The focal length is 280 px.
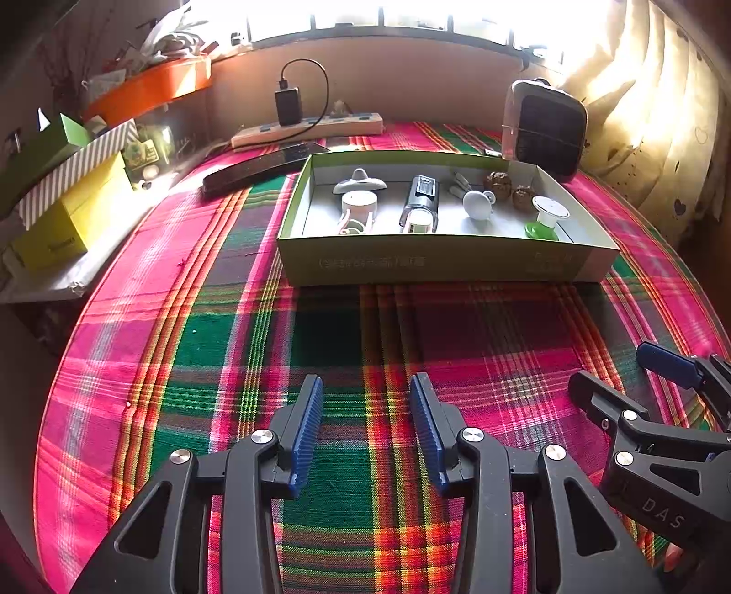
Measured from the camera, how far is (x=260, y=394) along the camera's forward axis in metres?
0.125

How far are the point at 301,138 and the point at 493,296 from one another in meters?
0.390

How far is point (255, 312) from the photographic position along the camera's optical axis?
0.517 ft

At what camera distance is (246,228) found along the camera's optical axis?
21.6 centimetres

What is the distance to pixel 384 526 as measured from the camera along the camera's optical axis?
0.087 meters

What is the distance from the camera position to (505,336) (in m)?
0.143

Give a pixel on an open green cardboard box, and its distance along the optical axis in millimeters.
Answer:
(439,263), 154 millimeters

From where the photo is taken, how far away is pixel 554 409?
11.3 centimetres

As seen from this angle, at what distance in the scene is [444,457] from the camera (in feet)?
0.229

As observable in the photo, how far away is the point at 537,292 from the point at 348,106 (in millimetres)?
527

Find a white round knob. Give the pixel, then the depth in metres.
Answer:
(478,204), 0.198 metres

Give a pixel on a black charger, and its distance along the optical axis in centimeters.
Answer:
[288, 107], 35.7 centimeters

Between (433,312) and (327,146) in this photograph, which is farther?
(327,146)

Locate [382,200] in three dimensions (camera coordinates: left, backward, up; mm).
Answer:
(-14, -231, 95)

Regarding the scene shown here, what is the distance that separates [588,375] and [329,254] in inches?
5.91

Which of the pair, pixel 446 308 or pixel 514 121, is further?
pixel 514 121

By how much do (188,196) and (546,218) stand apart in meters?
0.378

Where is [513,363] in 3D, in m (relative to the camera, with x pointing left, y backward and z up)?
(-0.078, -0.132, -0.028)

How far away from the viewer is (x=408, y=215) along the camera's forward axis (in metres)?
0.181

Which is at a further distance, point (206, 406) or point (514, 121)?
point (514, 121)
